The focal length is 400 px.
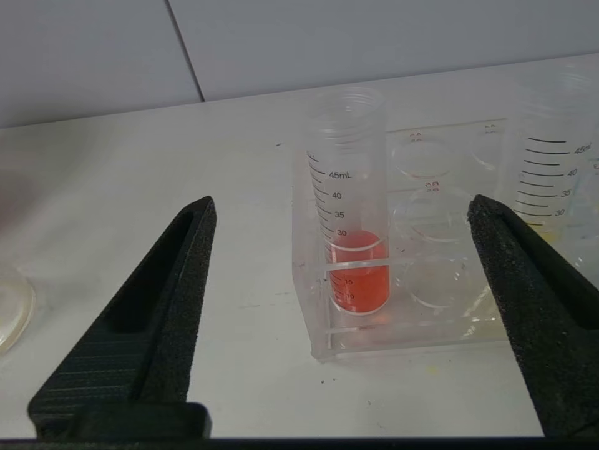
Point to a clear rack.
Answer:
(315, 337)

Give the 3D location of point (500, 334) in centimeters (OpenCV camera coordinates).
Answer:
(10.5, 5.7, 20.6)

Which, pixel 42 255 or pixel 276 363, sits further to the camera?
pixel 42 255

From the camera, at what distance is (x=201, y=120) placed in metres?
0.37

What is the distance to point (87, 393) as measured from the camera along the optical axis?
65mm

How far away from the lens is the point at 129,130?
37.7 cm

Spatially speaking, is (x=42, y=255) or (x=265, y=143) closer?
(x=42, y=255)

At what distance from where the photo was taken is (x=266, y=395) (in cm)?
20.5

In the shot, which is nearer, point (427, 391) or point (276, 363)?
point (427, 391)

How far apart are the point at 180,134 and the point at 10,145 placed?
0.17 metres

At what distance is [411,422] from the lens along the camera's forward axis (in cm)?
18.7

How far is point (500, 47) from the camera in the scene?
0.35 metres

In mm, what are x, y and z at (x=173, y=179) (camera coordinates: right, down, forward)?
(-100, -37, 323)

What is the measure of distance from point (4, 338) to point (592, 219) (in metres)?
0.37

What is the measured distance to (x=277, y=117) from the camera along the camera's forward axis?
0.36 m

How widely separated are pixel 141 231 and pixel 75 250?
47mm

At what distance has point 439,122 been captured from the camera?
1.056 ft

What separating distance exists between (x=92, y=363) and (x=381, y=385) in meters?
0.16
